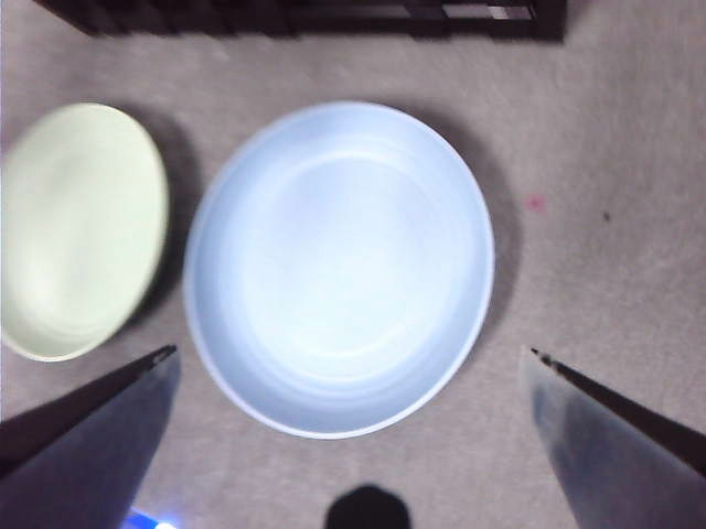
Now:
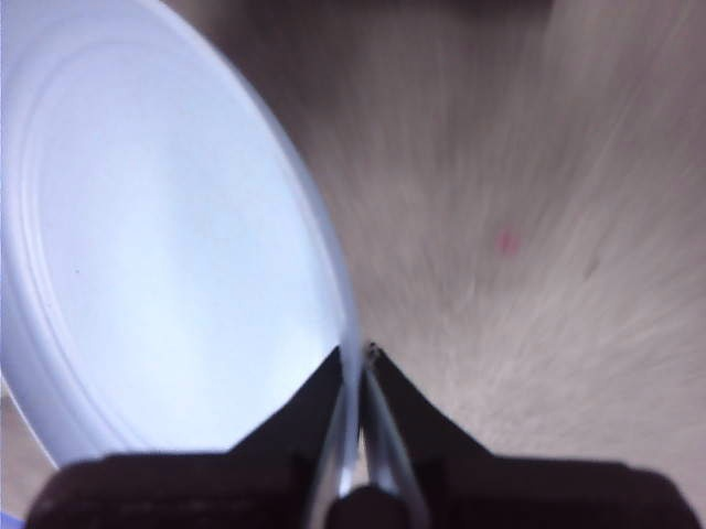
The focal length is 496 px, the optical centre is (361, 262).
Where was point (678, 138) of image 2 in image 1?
[669, 108]
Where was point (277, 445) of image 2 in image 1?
on the gripper
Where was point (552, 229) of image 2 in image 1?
[573, 185]
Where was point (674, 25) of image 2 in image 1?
[655, 30]
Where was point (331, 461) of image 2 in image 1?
on the gripper
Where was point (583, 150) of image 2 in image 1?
[594, 123]
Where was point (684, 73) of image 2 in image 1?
[667, 61]
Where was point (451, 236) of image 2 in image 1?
[491, 198]
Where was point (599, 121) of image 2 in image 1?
[605, 101]
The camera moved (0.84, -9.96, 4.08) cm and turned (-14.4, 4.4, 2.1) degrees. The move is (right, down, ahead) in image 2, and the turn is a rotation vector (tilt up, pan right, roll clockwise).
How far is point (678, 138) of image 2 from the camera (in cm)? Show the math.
In image 1: (669, 108)
Lens distortion: small
With the camera's turn undone = (669, 108) rotated by (14.4, -4.4, -2.1) degrees = (643, -44)
Shift in y = -44 - 138 = -182 px
Pixels from centre = -44 - 262 = -306 px
Depth = (focal length × move down - pixels from centre × move ahead) / shift = (496 × (-9.96) - (-306) × 4.08) / (-182) = (-4940.16 - (-1248.48)) / (-182) = -3691.68 / (-182) = 20.3 cm
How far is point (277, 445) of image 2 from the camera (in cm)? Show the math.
In image 1: it moves with the camera, so can't triangulate
Depth by eye ≈ 8.1 cm
